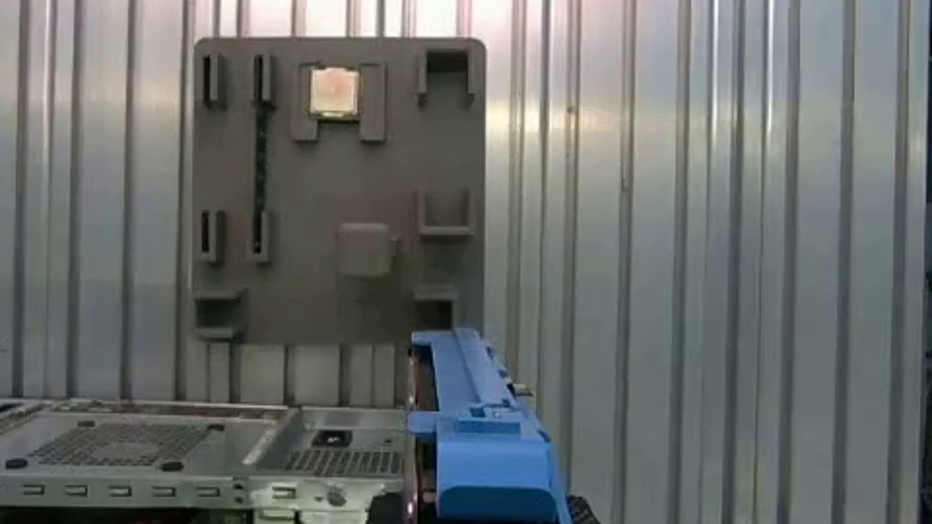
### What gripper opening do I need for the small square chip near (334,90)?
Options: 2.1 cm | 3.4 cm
3.4 cm

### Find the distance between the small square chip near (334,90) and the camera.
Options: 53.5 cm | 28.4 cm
53.5 cm

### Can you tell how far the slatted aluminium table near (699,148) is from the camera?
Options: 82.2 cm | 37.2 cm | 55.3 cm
55.3 cm

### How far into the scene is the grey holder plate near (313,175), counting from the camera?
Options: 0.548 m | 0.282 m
0.548 m

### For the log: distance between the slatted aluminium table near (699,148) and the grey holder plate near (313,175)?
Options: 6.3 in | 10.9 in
10.9 in

